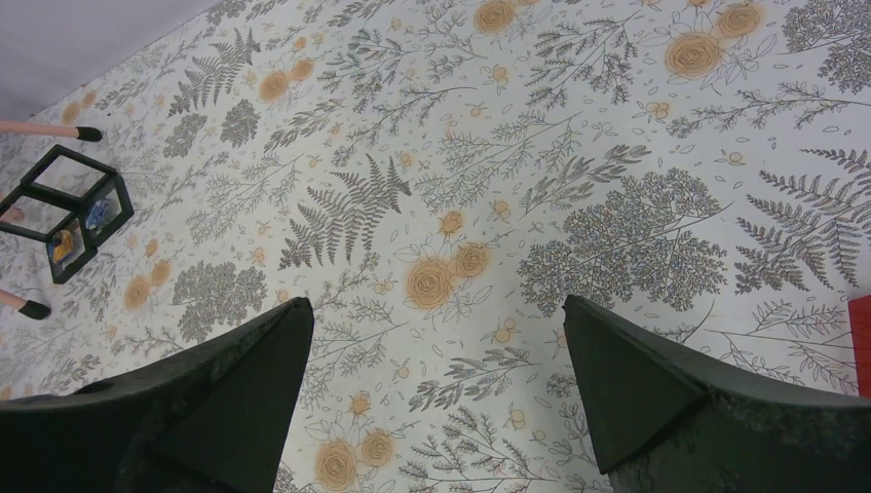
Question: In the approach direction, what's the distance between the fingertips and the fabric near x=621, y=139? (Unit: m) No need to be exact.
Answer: Estimated 0.21 m.

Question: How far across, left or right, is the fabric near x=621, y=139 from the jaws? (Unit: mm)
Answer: That's 145 mm right.

